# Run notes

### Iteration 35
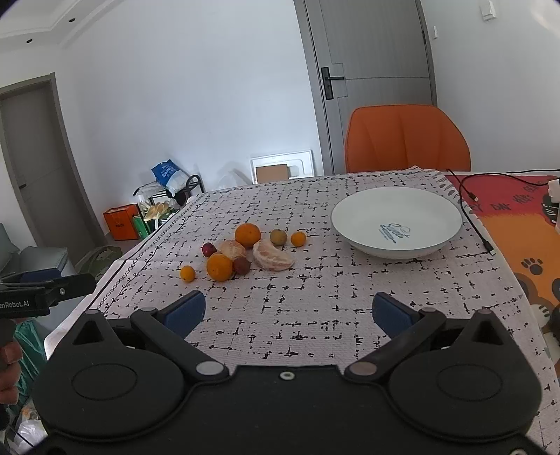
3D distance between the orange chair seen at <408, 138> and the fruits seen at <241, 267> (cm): 79.9
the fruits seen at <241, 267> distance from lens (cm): 37.1
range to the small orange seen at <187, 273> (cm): 37.9
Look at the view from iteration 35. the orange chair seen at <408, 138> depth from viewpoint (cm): 84.6
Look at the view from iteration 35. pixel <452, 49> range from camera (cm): 100.6

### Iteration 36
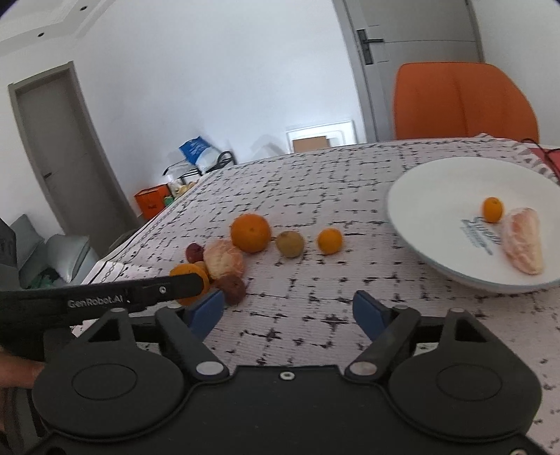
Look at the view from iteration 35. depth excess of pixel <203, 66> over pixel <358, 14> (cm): 34.8
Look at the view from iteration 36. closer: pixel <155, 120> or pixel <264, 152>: pixel <264, 152>

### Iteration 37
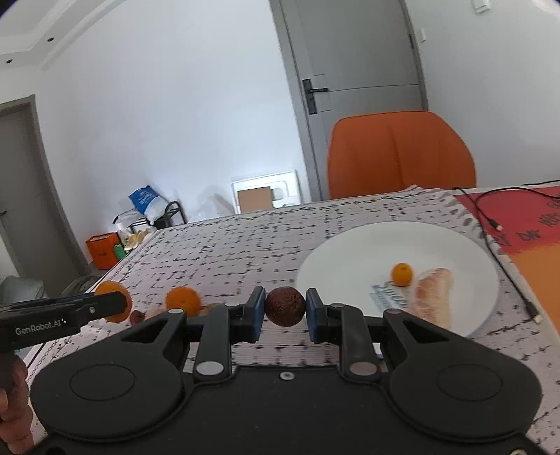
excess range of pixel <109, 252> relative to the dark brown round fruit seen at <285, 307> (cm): 197.1
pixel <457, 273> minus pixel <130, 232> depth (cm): -173.7
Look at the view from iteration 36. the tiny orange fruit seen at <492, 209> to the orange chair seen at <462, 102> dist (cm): 60.8
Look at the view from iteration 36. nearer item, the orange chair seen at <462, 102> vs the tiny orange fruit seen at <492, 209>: tiny orange fruit
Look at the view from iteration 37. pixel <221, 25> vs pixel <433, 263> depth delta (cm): 106.0
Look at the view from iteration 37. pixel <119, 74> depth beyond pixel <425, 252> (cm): 122.3
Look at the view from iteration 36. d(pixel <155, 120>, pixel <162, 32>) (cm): 81.5
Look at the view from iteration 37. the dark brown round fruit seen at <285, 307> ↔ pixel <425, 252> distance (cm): 23.4
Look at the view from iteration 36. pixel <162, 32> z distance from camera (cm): 145.6
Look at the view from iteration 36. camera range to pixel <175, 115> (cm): 190.3
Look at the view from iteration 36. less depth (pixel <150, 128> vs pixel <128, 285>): pixel <128, 285>
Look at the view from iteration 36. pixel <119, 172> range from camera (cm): 243.8
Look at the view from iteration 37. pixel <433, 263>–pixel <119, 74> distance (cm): 236.7
